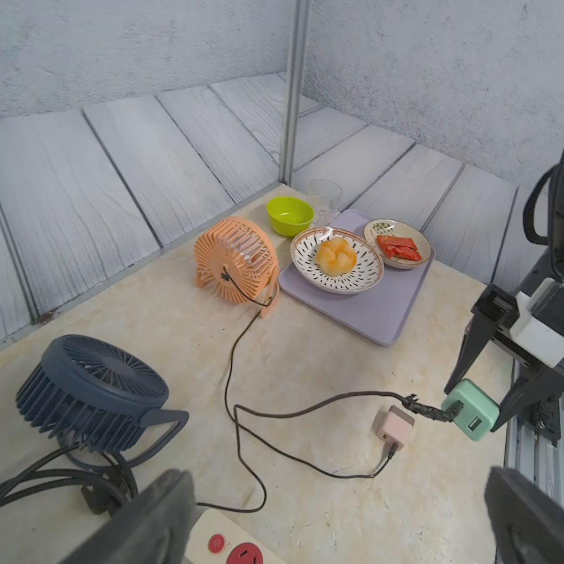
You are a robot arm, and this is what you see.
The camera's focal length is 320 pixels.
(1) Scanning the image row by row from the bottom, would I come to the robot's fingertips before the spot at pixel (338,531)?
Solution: No
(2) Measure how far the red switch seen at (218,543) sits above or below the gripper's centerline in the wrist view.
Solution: Down: 0.269 m
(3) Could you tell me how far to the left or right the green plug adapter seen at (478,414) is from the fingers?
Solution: Right: 0.123 m
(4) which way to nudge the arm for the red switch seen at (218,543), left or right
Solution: Left
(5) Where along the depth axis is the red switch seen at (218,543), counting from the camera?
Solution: 0.323 m
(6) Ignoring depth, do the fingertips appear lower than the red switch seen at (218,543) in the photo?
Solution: No
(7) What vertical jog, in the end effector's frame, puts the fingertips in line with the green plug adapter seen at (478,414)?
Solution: Down: 0.111 m
